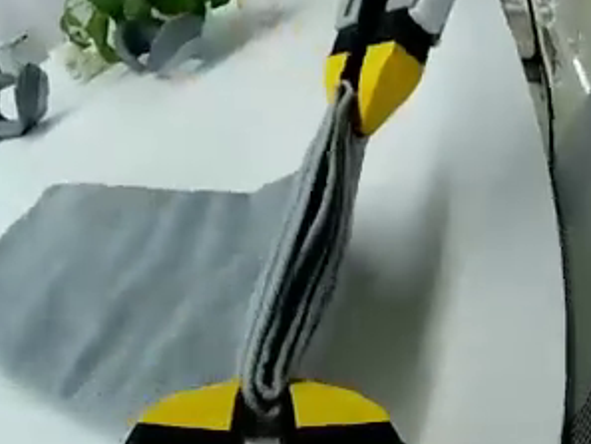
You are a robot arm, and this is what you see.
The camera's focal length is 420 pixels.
Prompt: From the camera, how far is the surface at x=142, y=271? (in millimeters) Answer in a sentence.
Response: It's 270 millimetres away.

Prompt: The surface at x=496, y=104 or the surface at x=448, y=389: which one is farther away from the camera? Tell me briefly.
Response: The surface at x=496, y=104, I'd say.

Prompt: I want to know how far the surface at x=142, y=271 is from the surface at x=448, y=389. (in millimeters) Answer in a sentence.
Response: It's about 202 millimetres.

Prompt: Which one is deeper in the image, the surface at x=456, y=263 or the surface at x=389, y=223? Answer in a sentence.
Response: The farther one is the surface at x=389, y=223.

Prompt: How far does the surface at x=389, y=277 lie from the point of view of this shot? (in millimeters) Answer in a sentence.
Response: I'd estimate 233 millimetres.

